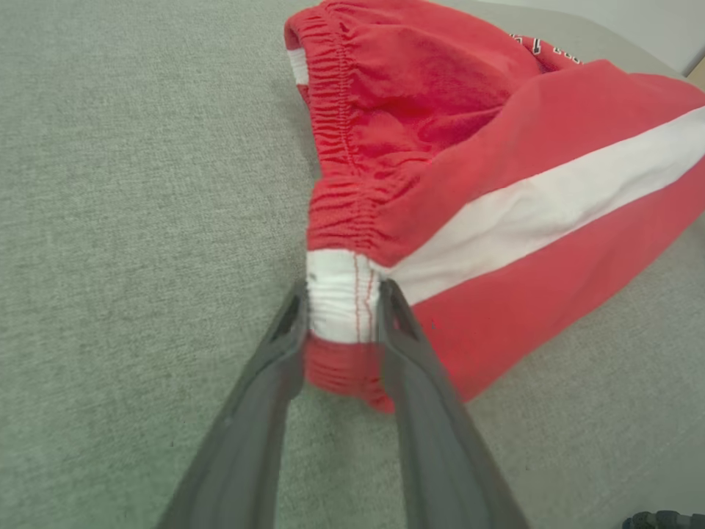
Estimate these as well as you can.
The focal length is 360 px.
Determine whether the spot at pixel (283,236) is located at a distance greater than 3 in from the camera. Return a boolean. true
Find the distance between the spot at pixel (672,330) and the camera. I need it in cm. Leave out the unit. 19.1
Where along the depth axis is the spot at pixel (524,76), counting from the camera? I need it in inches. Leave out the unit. 8.5
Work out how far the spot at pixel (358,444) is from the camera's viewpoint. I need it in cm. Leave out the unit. 12.0
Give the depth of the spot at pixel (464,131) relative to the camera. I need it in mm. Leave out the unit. 193
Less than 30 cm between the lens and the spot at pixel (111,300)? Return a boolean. true
